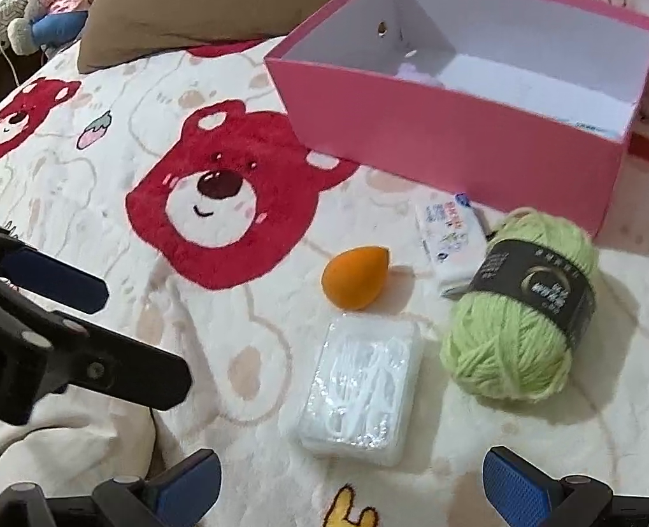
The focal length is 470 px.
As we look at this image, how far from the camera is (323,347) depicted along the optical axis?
293mm

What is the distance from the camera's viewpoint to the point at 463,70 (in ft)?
1.524

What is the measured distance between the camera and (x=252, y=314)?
35.0 cm

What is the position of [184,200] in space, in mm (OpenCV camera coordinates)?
(-137, -65, 452)

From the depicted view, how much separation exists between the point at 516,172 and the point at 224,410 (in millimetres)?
258

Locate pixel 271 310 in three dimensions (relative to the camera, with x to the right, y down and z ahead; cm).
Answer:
(-4.0, 3.5, 34.8)

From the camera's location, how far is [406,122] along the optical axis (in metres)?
0.338

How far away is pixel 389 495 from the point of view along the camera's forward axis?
0.805ft

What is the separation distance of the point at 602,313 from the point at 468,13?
333 millimetres

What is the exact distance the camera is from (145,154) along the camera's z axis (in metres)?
0.526

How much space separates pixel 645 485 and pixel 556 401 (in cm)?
7.8

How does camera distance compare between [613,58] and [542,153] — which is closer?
[542,153]

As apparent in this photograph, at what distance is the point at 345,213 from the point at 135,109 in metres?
0.395

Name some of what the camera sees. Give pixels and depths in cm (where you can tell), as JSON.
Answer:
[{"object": "pink box", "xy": [449, 142], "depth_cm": 32.6}, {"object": "green yarn ball", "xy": [521, 314], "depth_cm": 22.8}, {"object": "small tissue packet", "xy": [449, 239], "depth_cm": 32.9}, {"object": "orange sponge", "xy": [355, 275], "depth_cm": 31.6}, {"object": "clear floss-pick case", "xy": [360, 391]}]

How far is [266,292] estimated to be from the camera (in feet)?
1.183

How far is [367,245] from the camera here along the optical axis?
0.366 metres

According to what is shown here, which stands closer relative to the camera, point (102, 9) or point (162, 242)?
point (162, 242)

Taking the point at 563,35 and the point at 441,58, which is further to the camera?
the point at 441,58
